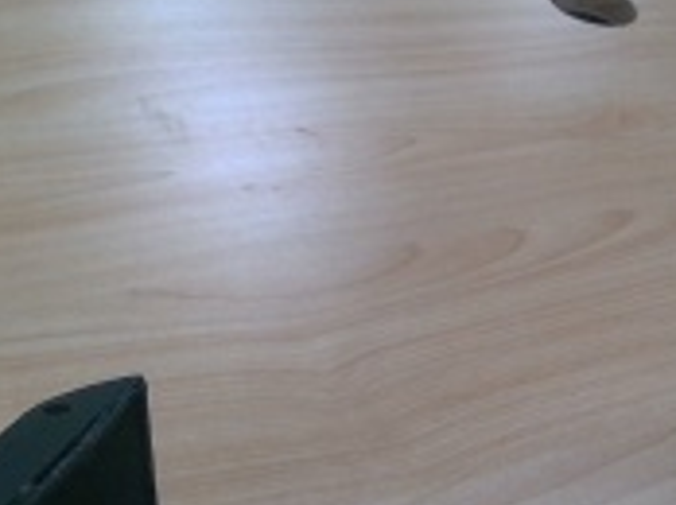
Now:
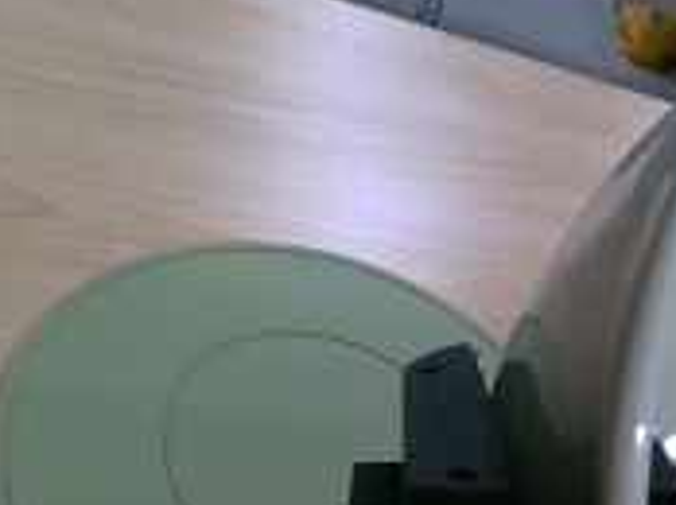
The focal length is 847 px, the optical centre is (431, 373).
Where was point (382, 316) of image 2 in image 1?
out of view
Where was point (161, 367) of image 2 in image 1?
out of view
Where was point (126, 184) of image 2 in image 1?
out of view
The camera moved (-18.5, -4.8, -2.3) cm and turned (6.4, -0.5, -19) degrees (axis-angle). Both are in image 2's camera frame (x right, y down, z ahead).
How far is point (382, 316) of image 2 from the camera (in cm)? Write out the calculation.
In image 1: out of view, so can't triangulate
Depth ≈ 26.1 cm
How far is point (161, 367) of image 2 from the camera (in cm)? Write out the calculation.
In image 1: out of view, so can't triangulate
Depth ≈ 21.6 cm
